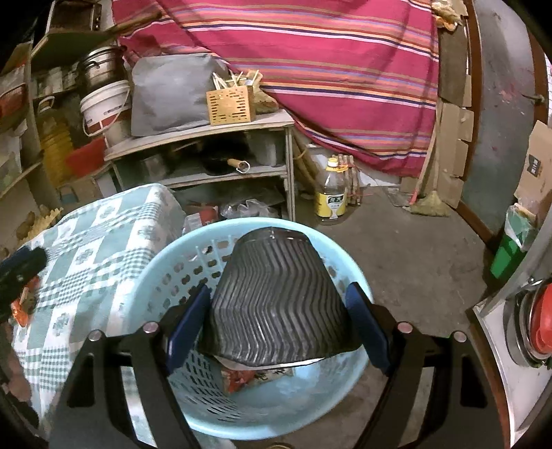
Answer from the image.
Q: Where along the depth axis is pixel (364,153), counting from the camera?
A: 1.105 m
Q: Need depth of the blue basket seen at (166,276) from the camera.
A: 0.230 m
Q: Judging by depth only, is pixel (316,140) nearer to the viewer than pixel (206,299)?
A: No
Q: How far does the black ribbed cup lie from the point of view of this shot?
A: 0.095 m
